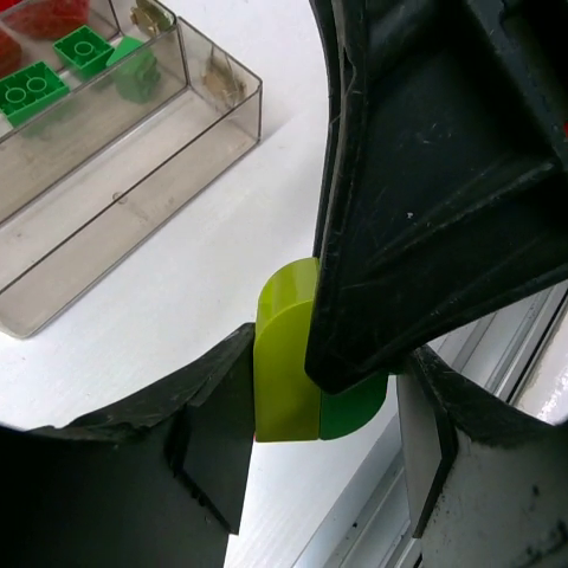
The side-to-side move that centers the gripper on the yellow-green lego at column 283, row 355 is 11 millimeters to the left.
